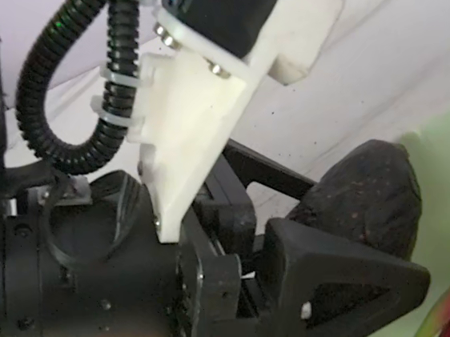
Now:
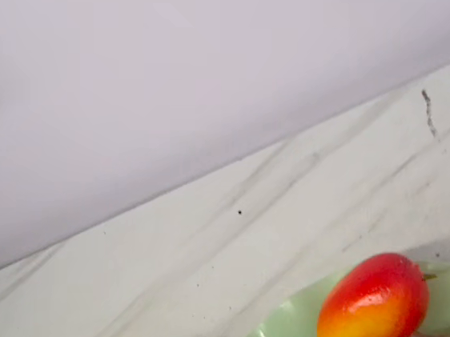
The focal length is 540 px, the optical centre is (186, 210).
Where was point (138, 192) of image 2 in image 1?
out of view
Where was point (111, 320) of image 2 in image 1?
hidden
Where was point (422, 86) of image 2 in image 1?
out of view
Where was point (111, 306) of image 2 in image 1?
hidden
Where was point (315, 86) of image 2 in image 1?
out of view
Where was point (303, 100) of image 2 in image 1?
out of view
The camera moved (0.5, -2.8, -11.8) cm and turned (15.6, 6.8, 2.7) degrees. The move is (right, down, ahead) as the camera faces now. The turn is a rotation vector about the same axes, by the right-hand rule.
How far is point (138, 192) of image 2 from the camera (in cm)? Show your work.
Match in image 1: out of view, so can't triangulate
Estimated depth ≈ 77.0 cm
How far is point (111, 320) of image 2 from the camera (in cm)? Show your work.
Match in image 1: hidden, so can't triangulate
Estimated depth ≈ 62.5 cm
